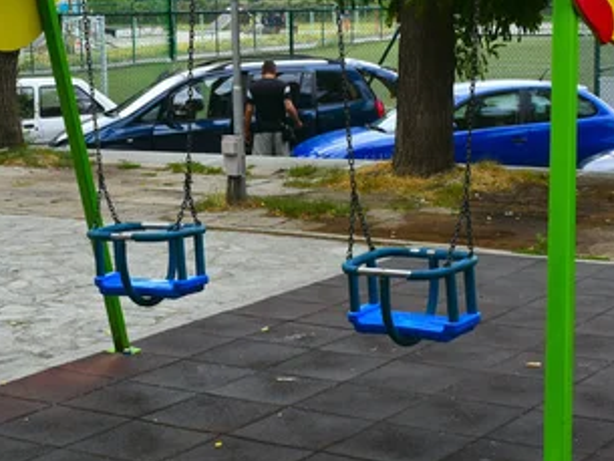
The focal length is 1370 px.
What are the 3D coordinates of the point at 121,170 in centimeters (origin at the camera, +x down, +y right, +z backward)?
(-69, -211, -1561)

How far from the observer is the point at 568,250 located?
174 inches

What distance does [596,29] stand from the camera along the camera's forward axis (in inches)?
183

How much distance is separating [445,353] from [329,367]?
67cm

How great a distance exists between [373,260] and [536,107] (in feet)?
32.8

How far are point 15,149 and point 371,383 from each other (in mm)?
11096

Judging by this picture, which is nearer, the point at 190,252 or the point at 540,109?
the point at 190,252

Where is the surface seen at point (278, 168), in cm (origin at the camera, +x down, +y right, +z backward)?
(-69, -31, -1513)

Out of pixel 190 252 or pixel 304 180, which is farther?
pixel 304 180

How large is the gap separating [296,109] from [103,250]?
35.1 ft

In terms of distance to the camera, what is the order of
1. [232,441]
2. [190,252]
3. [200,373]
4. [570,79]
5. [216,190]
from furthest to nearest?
[216,190] > [190,252] > [200,373] > [232,441] > [570,79]

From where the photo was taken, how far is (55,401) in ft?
21.6

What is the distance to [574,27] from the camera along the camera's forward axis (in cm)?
454

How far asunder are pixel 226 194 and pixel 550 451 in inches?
351

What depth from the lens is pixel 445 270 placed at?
5126 millimetres

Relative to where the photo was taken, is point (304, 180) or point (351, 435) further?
point (304, 180)

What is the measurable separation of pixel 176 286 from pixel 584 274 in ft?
12.8

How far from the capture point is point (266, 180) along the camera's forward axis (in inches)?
564

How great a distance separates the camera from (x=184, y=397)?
661 cm

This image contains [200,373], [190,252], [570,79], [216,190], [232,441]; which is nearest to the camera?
[570,79]

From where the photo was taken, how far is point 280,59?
18.0 meters

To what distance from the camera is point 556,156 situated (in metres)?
4.46

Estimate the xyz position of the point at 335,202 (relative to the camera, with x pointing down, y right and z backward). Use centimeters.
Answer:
(-26, 26, -1273)
